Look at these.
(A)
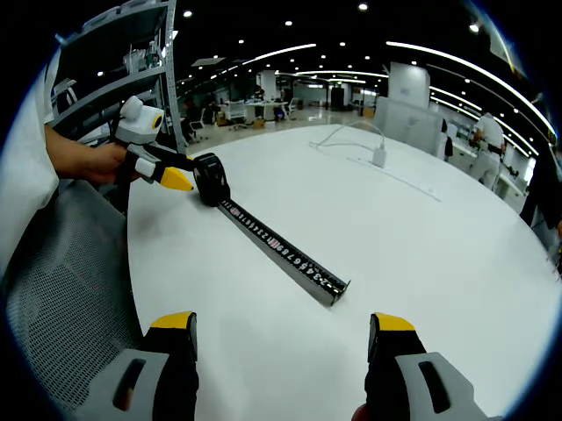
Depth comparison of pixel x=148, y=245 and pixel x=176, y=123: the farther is pixel x=176, y=123.
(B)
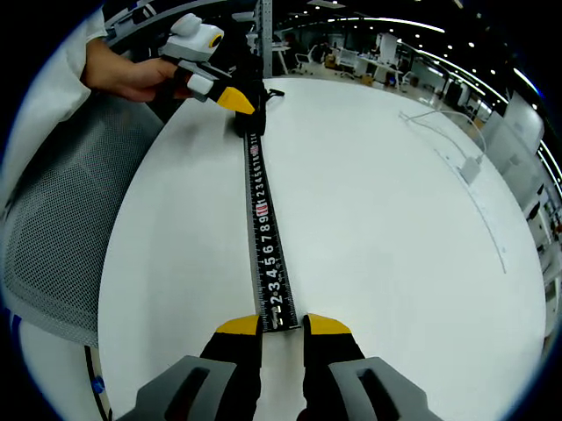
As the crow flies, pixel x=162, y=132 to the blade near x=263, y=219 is twelve inches.
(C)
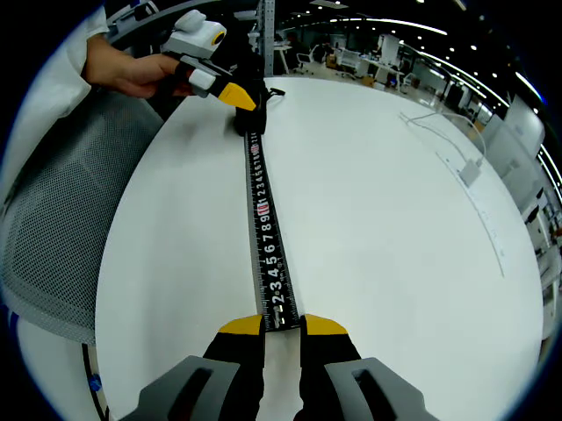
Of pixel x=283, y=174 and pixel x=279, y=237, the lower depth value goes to pixel x=279, y=237.
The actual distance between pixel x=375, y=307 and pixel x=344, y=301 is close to one inch.
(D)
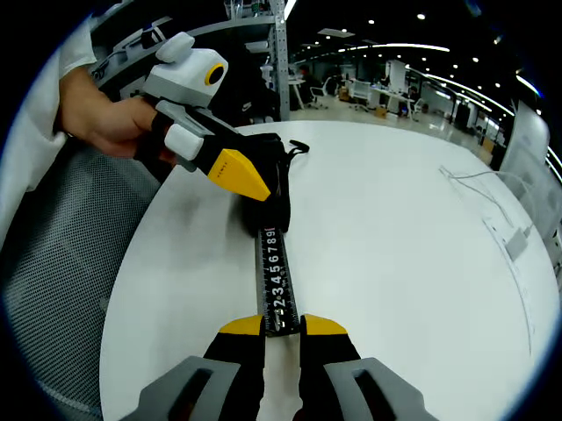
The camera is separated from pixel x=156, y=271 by six inches.
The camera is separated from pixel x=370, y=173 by eleven inches.
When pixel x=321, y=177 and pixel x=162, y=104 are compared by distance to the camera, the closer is pixel x=162, y=104.
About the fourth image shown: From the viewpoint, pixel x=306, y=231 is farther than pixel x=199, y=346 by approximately three inches.
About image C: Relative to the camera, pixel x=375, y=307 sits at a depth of five inches.
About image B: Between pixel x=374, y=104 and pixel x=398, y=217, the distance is thirteen inches.
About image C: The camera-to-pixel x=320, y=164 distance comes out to eight inches.
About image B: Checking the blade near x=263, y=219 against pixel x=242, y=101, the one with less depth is the blade near x=263, y=219.
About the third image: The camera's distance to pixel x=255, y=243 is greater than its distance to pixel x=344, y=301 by one inch.
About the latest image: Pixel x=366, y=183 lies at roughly ten inches from the camera.
